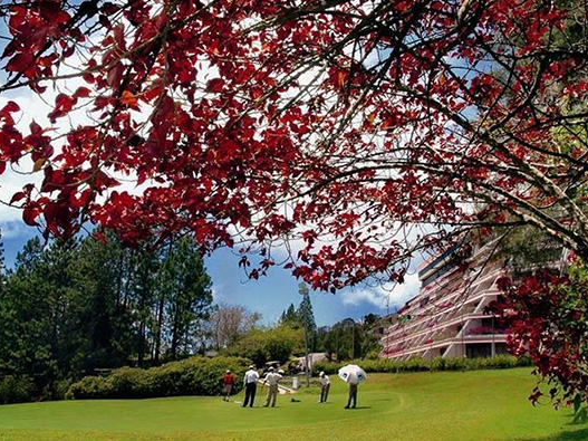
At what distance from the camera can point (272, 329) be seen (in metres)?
48.3

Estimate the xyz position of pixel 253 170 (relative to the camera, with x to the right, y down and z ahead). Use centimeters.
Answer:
(-32, -40, 451)

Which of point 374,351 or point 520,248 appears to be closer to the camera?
point 520,248

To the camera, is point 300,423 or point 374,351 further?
point 374,351

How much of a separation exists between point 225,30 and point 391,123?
208 centimetres

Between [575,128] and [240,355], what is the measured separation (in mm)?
36148

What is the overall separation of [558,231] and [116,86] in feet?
14.0

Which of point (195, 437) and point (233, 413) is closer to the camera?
point (195, 437)

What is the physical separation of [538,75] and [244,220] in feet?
7.48

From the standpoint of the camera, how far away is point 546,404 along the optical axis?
13926 millimetres

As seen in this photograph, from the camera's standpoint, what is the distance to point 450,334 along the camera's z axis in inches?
1955

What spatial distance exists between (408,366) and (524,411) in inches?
848

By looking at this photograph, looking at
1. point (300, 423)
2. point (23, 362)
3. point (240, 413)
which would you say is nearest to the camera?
point (300, 423)

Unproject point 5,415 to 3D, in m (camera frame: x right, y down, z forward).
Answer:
(-9.95, 6.73, 19.56)

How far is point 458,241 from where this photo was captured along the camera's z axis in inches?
252

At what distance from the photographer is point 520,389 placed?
2090 cm

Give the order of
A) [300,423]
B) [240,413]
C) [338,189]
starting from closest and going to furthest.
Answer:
[338,189] → [300,423] → [240,413]

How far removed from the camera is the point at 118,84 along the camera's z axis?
2.21 metres

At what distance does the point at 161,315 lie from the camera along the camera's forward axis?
43505 mm

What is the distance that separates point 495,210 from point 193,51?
15.1 feet

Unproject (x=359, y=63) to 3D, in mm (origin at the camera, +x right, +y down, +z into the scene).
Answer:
(345, -824, 2937)

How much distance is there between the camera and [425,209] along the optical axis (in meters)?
6.00

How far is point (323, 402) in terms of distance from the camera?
1941cm
